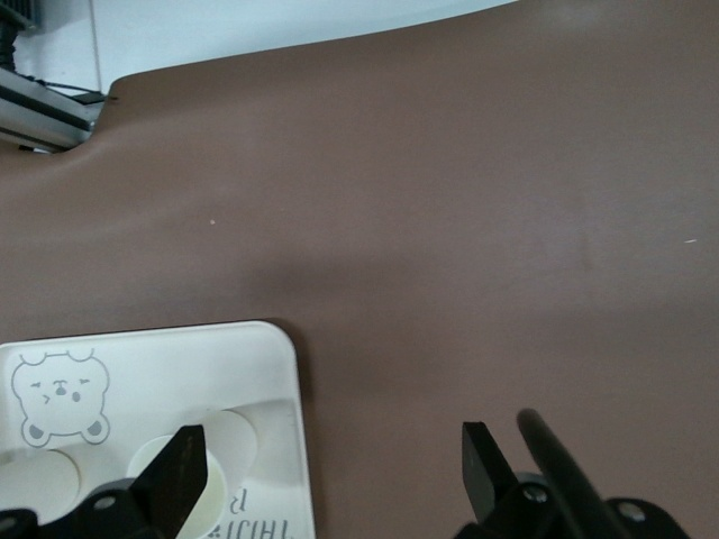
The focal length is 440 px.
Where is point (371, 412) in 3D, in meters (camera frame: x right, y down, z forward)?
(0.008, 0.119, 0.365)

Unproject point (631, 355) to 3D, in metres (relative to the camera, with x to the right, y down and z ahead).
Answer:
(0.209, 0.065, 0.334)

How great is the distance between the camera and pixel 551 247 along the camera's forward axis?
34.1 cm

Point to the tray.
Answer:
[169, 359]

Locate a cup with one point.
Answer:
(214, 444)

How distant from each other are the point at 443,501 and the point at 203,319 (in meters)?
0.256

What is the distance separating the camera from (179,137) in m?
0.385

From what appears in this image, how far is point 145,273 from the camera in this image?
1.285 feet

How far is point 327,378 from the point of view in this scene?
37.0 centimetres

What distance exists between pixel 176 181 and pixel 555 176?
12.61 inches

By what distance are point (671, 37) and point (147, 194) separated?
444 millimetres

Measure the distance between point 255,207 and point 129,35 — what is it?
0.200m

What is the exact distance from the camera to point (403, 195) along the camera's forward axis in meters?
0.357

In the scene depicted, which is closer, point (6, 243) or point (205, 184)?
point (205, 184)

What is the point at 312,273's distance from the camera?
0.369 m

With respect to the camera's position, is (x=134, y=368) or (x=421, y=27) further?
(x=134, y=368)

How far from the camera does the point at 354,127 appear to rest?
0.362 meters

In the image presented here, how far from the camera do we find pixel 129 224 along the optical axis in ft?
1.290

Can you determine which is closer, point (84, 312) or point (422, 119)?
point (422, 119)
